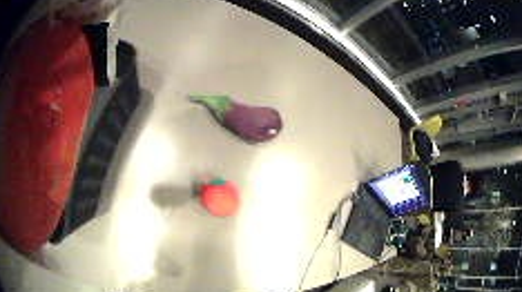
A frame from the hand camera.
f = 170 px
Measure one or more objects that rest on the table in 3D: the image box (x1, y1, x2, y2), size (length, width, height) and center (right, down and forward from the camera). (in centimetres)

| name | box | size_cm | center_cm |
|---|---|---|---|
| purple eggplant | [190, 96, 283, 143] | [21.3, 8.2, 7.7] | [-6.8, -6.2, 39.8] |

